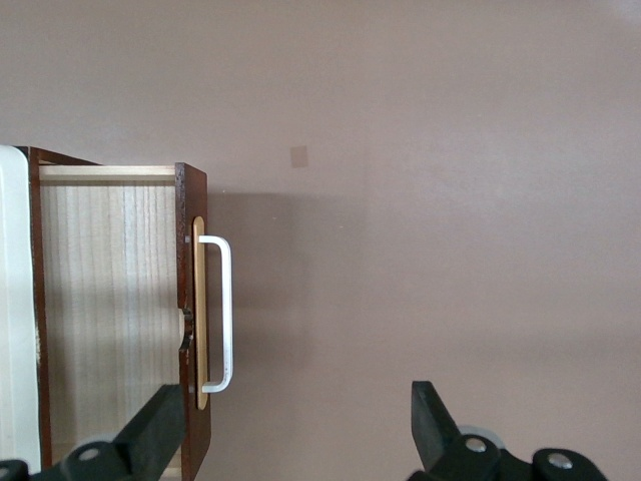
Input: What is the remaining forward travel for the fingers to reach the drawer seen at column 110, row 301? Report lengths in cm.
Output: Measured along the approach axis, the fingertips are short of the drawer seen at column 110, row 301 by 24.9 cm.
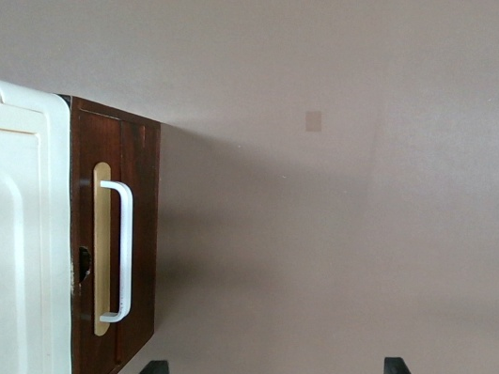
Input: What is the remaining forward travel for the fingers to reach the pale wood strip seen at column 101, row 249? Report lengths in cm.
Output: Measured along the approach axis, the fingertips are short of the pale wood strip seen at column 101, row 249 by 26.1 cm.
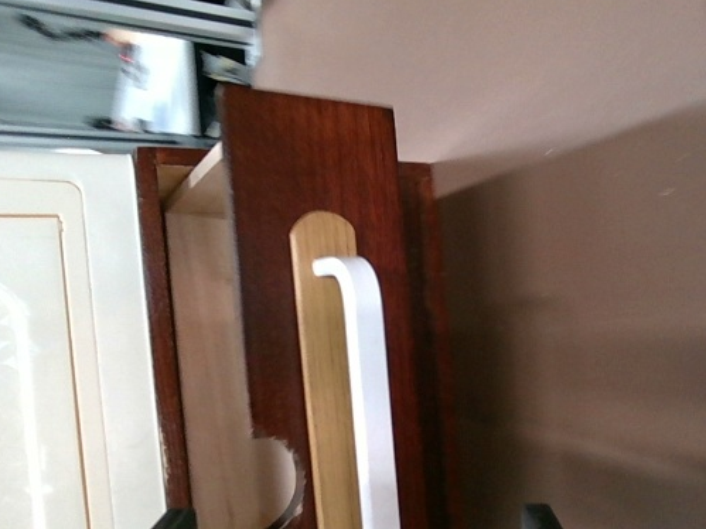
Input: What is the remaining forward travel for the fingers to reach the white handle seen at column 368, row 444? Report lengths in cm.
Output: Measured along the approach axis, the fingertips are short of the white handle seen at column 368, row 444 by 4.1 cm.
